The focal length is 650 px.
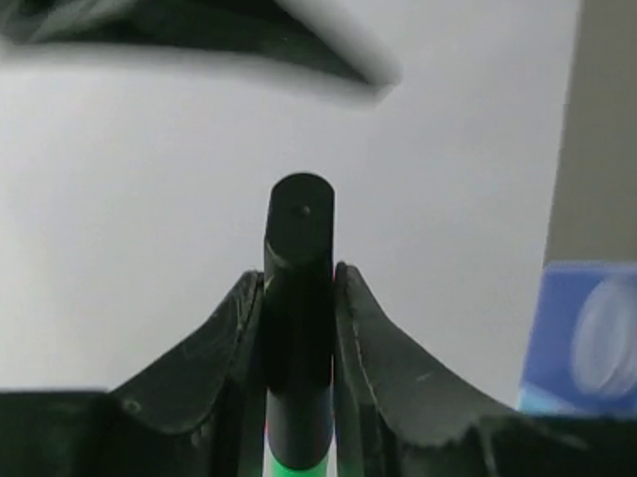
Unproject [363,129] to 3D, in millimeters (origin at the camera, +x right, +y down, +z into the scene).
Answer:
(43, -104, 608)

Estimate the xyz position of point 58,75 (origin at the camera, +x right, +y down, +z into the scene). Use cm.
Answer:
(-25.0, -15.7, 60.0)

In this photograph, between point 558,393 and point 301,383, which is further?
point 558,393

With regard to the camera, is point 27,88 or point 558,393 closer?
point 558,393

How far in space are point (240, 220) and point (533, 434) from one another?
56.9cm

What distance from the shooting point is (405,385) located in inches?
3.19

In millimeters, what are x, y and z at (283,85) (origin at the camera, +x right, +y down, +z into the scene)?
(-34, -147, 609)

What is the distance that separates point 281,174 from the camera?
602mm

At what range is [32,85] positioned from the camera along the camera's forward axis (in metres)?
0.599

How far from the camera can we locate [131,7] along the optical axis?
130 mm

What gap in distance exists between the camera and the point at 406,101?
0.614 metres

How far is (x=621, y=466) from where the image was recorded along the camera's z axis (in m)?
0.032

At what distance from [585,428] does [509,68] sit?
637mm

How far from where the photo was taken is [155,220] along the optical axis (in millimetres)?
592

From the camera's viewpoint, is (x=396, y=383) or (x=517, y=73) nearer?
(x=396, y=383)

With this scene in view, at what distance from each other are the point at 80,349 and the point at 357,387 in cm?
54.7

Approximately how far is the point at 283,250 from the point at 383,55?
543 millimetres

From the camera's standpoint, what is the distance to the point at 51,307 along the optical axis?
579mm

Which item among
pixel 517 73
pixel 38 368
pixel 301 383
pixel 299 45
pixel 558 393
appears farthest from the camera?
pixel 517 73

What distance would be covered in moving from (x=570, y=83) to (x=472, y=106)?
9.2 centimetres

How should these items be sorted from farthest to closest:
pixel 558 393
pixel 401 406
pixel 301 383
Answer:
pixel 558 393 → pixel 301 383 → pixel 401 406

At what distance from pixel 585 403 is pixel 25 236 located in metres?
0.620

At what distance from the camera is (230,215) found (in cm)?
59.5
